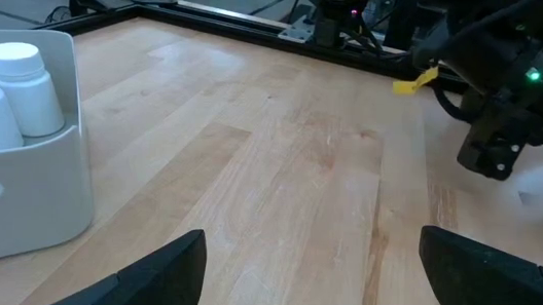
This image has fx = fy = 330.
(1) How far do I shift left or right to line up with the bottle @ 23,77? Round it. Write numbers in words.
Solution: left twenty-two centimetres
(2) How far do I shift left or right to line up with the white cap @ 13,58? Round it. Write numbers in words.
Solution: left twenty-two centimetres
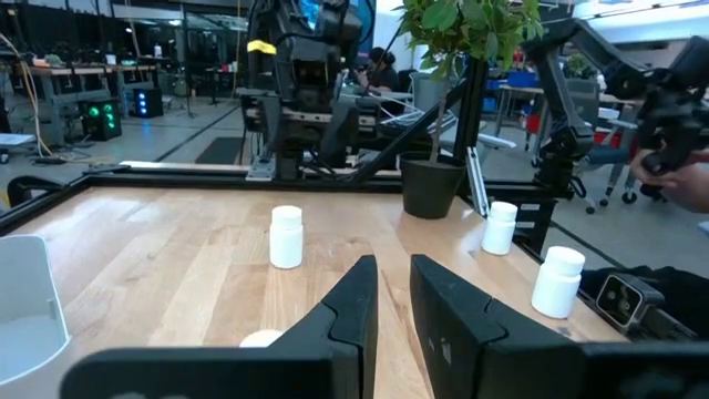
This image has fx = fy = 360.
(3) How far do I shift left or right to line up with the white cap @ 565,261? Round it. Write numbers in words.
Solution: right twenty-one centimetres
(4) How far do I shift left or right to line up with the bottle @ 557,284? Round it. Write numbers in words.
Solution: right twenty centimetres
